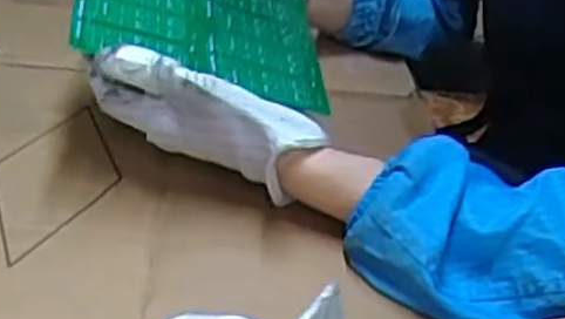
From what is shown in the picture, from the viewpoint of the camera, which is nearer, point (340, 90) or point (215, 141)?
point (215, 141)

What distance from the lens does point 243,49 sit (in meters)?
0.58

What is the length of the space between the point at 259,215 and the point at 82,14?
0.17 meters

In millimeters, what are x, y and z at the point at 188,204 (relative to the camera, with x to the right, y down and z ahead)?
(-61, 29, 537)

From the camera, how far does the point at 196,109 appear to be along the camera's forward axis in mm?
499

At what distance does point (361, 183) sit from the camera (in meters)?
0.51

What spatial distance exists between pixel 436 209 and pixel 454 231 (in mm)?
22

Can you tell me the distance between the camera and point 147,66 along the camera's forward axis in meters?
0.50

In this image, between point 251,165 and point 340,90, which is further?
point 340,90

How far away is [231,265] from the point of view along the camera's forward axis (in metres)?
0.49

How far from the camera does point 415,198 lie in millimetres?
466

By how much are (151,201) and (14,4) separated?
454 mm

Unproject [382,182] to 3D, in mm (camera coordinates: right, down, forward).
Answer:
(56, 13, 482)

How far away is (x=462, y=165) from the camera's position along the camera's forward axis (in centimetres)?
48.9

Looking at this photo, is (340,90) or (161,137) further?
(340,90)

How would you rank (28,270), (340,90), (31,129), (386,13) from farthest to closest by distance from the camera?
(386,13)
(340,90)
(31,129)
(28,270)

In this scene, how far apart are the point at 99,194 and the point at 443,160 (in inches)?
8.60

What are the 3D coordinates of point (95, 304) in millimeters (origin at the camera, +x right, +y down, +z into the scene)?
(-99, 76, 437)

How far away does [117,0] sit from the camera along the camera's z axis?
0.56 m

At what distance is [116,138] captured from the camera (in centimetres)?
60.1

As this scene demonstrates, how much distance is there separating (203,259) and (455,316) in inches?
5.75

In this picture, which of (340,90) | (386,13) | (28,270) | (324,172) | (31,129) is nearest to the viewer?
(28,270)

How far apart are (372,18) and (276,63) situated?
263 mm
